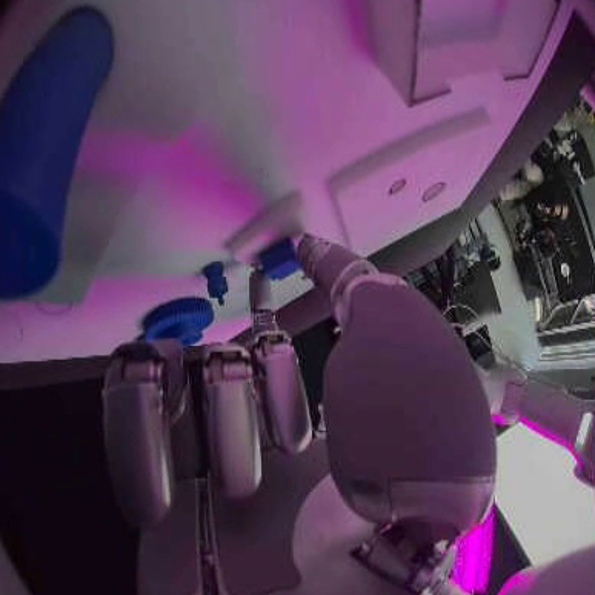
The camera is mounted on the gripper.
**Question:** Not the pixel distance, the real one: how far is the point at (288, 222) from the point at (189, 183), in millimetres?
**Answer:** My estimate is 56 millimetres.

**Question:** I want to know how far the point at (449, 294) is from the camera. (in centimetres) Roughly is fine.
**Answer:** That's 58 centimetres.

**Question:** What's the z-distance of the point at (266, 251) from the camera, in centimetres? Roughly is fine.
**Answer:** 13 centimetres or so.

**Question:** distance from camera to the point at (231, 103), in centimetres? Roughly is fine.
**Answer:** The camera is 6 centimetres from the point at (231, 103).

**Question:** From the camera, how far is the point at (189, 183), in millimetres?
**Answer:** Its depth is about 75 millimetres.

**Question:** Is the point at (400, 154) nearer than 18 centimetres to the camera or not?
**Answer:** yes

